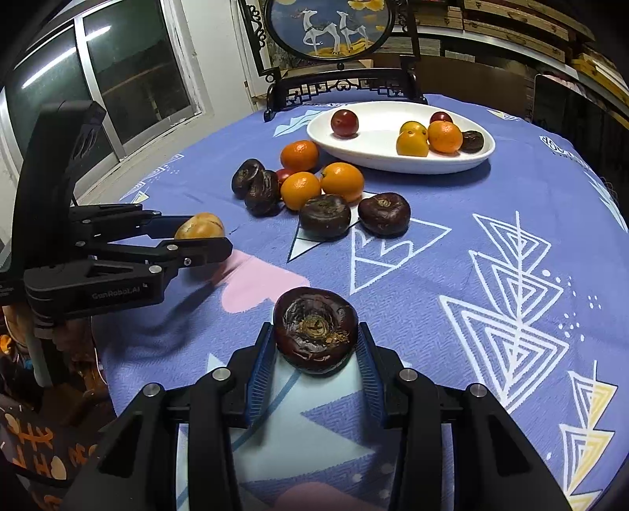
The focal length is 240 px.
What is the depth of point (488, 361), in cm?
10.2
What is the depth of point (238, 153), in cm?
36.3
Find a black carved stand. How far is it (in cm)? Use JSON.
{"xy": [394, 82], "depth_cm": 44.8}
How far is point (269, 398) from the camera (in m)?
0.112
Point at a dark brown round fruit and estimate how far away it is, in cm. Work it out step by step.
Pixel: (315, 323)
Edge pixels: (309, 373), (320, 289)
Span in the image = √((320 − 309)² + (373 − 289)²) = 85 px
True span ≈ 4.1 cm
Distance = focal length × true span ÷ span in the image = 240 × 4.1 ÷ 85 = 11.6 cm
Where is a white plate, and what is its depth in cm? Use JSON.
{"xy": [394, 112], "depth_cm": 34.1}
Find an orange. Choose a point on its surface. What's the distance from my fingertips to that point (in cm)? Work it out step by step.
Where the fingertips would meet: at (318, 334), depth ≈ 12.9 cm
Orange: at (344, 180), depth ≈ 19.1 cm
Ahead = object depth − fingertip depth = 19.1 − 12.9 = 6.2 cm
Right of the fingertips ≈ 2.2 cm
Down from the fingertips ≈ -10.9 cm
Straight-line distance = √(ahead² + right² + down²) = √(6.2² + 2.2² + (-10.9)²) = 12.7 cm
